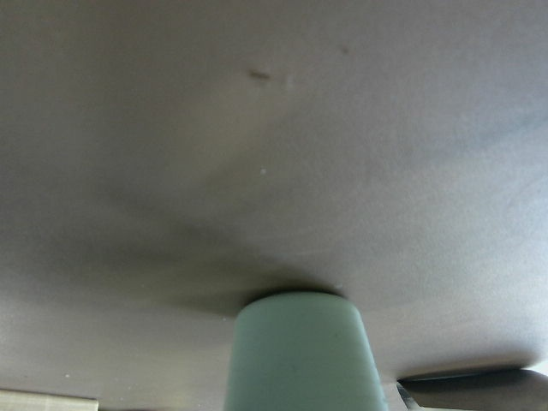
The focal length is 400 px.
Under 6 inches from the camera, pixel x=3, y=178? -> Yes.
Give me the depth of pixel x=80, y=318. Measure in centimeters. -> 18.0 centimeters.
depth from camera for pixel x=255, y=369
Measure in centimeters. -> 14.9 centimeters.
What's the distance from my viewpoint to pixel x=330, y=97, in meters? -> 0.081 meters.
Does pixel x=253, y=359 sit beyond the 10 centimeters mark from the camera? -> Yes.
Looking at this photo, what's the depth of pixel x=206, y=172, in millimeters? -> 99 millimeters.
